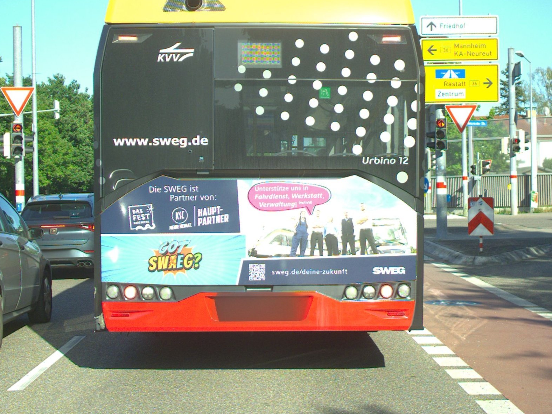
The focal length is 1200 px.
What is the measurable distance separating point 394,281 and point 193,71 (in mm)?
2194

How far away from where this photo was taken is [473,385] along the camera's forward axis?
364 inches

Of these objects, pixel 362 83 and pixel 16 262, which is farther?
pixel 16 262

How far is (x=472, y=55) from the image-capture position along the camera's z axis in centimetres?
3057

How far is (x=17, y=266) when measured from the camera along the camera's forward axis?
11.4 metres

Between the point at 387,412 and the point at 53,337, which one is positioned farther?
the point at 53,337

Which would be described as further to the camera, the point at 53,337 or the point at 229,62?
the point at 53,337

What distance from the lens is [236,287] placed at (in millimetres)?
9096

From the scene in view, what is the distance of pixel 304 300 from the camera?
912cm

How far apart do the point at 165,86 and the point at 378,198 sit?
1.82 metres

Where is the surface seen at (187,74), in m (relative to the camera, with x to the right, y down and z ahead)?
(-0.66, -0.99, 9.04)

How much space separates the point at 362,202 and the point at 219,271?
1.19 meters

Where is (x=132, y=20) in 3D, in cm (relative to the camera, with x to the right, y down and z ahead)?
(-108, -140, 909)

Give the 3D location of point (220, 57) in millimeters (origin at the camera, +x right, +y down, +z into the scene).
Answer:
(-417, -1107, 8970)

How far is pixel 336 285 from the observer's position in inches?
356

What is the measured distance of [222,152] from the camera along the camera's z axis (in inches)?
355

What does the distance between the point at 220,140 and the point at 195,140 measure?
0.61 ft

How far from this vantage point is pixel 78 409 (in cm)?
819

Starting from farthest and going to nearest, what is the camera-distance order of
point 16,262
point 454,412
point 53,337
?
point 53,337 → point 16,262 → point 454,412

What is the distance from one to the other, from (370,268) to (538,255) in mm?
16193

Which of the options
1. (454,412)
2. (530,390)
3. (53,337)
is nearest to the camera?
(454,412)

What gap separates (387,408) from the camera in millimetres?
8257

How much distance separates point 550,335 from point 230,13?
5.28 m
